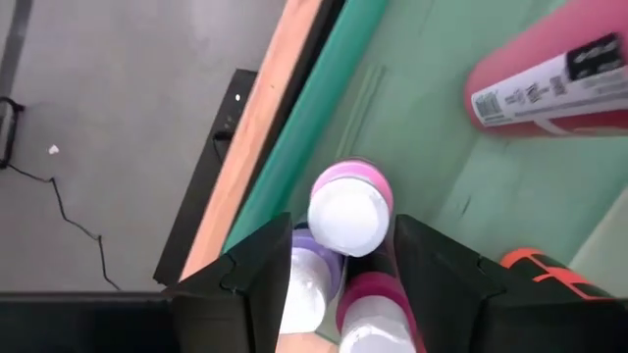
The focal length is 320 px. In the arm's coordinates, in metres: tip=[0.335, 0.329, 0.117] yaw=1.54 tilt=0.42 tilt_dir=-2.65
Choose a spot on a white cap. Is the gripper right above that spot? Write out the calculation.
White cap: at (348, 207)
Spot straight below the gripper: (345, 234)
Offset right in the picture ≈ 0.003 m
Offset up in the picture ≈ 0.010 m
Picture right, in the arm's axes = (cos(yaw), sin(yaw)) = (cos(1.54), sin(1.54)) = (0.031, 1.000)
Picture up, in the arm's axes = (-sin(yaw), cos(yaw)) = (-1.000, 0.031)
Move = offset right × picture right + offset up × picture up = 0.003 × (0.031, 1.000) + 0.010 × (-1.000, 0.031) = (-0.010, 0.003) m
New position = tip + move = (0.335, 0.329) + (-0.010, 0.003) = (0.325, 0.332) m
Distance to move = √((-0.010)² + 0.003²) = 0.010 m
Lined up (within 0.02 m)? 0.010 < 0.02, so yes
